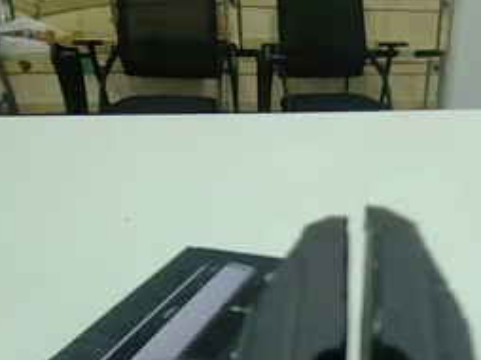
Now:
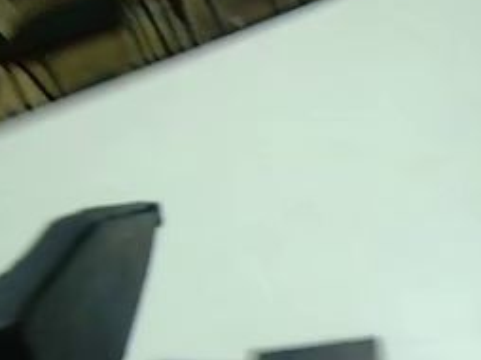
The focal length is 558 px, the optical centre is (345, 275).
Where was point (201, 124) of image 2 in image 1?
[232, 142]
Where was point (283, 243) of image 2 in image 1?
[254, 216]
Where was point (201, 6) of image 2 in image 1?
hidden
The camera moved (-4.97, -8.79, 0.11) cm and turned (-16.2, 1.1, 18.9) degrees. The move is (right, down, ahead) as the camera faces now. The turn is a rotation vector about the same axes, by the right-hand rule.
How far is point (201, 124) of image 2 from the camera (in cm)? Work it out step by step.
Same point in image 1: (232, 142)
Lens distortion: small
Corrected for the turn = (232, 142) rotated by (16.2, -1.1, -18.9) degrees = (139, 14)
Parallax in y = 14 − 124 = -110 px
Pixels from centre = 14 − 275 = -261 px
Depth = (focal length × move down − pixels from centre × move ahead) / parallax = (558 × (-8.79) − (-261) × 0.11) / (-110) = (-4904.82 − (-28.71)) / (-110) = -4876.11 / (-110) = 44.3 cm
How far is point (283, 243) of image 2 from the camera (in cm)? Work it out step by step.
Same point in image 1: (254, 216)
Lens distortion: small
Corrected for the turn = (254, 216) rotated by (16.2, -1.1, -18.9) degrees = (195, 88)
Parallax in y = 88 − 243 = -155 px
Pixels from centre = 88 − 275 = -187 px
Depth = (focal length × move down − pixels from centre × move ahead) / parallax = (558 × (-8.79) − (-187) × 0.11) / (-155) = (-4904.82 − (-20.57)) / (-155) = -4884.25 / (-155) = 31.5 cm
